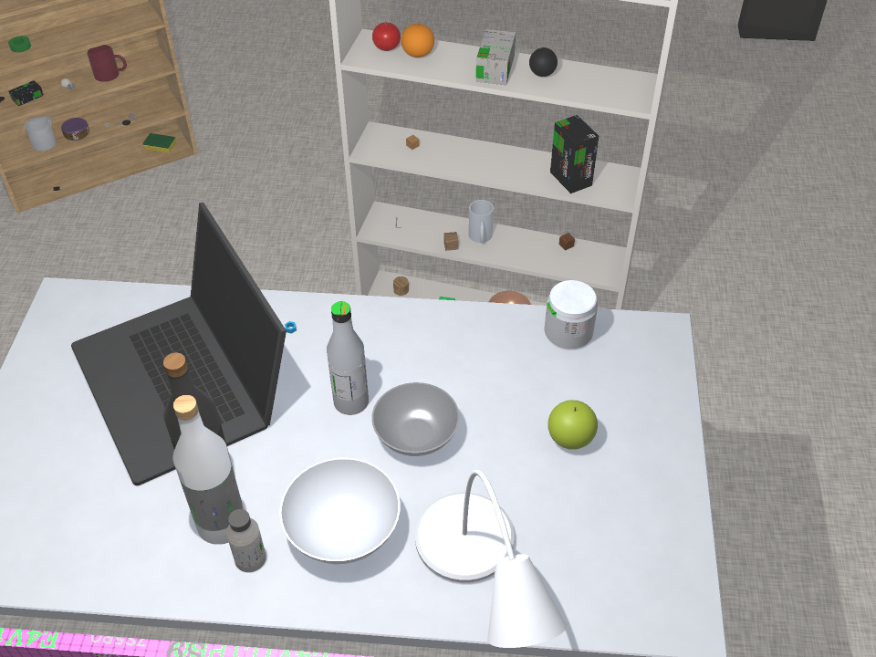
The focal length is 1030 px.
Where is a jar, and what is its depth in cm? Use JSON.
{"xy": [570, 314], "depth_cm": 175.7}
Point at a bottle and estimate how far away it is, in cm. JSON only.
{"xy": [347, 363], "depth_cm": 163.1}
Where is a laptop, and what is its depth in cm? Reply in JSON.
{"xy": [213, 347], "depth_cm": 181.7}
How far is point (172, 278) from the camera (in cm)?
321.7
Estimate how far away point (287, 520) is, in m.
1.548
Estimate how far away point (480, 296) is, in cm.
313.9
